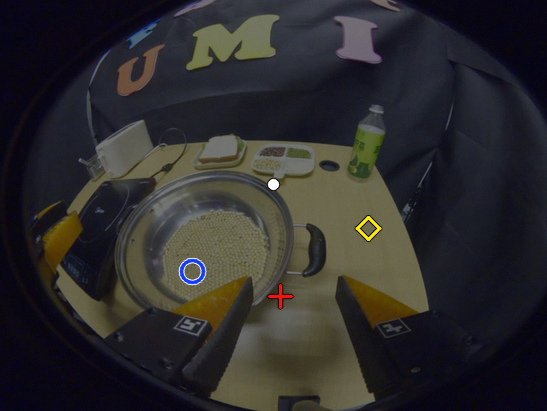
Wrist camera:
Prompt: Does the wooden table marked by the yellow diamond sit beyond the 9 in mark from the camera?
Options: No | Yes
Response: Yes

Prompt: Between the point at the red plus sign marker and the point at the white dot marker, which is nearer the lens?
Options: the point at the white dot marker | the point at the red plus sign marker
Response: the point at the red plus sign marker

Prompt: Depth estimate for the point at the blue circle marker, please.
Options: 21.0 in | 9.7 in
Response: 9.7 in

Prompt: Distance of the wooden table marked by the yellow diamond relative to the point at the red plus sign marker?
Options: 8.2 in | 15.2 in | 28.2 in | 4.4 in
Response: 8.2 in

